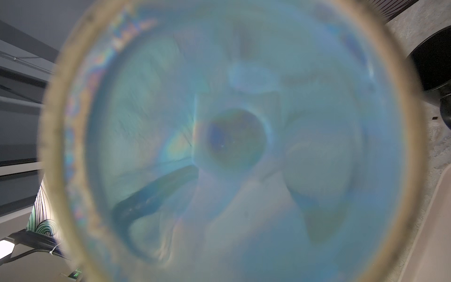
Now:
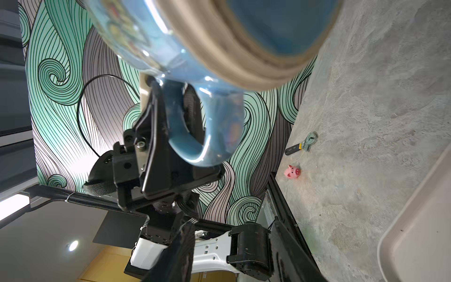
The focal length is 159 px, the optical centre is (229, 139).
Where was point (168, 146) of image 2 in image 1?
moved
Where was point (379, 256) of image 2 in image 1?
out of view
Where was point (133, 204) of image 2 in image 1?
moved
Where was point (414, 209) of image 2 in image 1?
out of view
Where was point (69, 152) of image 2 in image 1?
hidden
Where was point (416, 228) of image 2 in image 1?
out of view
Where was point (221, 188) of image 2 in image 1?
hidden
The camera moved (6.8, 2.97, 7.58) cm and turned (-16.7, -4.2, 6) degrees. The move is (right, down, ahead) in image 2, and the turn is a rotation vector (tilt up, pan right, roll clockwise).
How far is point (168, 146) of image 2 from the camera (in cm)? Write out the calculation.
Same point in image 1: it moved, so can't triangulate
Depth by eye ≈ 12.1 cm
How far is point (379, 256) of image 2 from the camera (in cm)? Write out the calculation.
Same point in image 1: out of view, so can't triangulate
Depth by eye ≈ 19.3 cm
